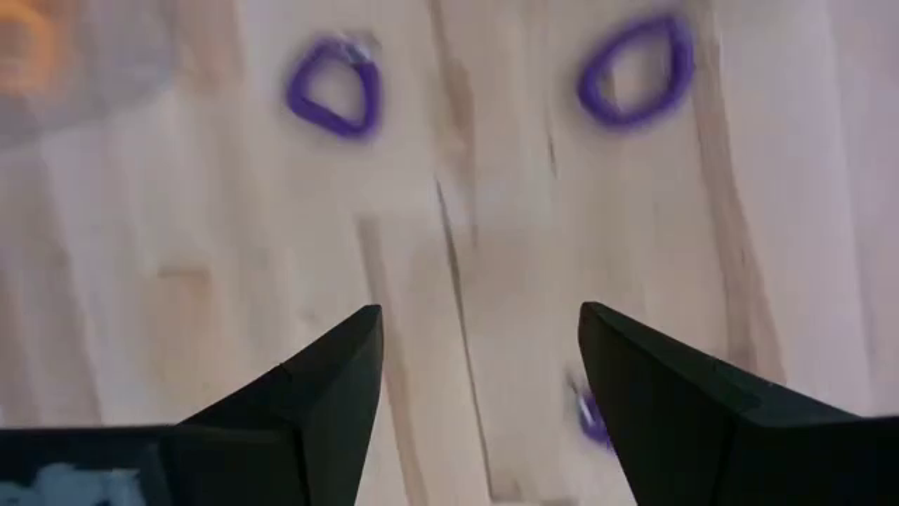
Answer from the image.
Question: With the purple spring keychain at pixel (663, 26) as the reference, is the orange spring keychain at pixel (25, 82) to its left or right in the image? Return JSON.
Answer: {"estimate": "left"}

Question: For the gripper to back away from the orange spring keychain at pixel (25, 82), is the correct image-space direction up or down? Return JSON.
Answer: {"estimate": "down"}

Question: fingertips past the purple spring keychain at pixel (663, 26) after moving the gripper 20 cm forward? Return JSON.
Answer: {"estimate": true}

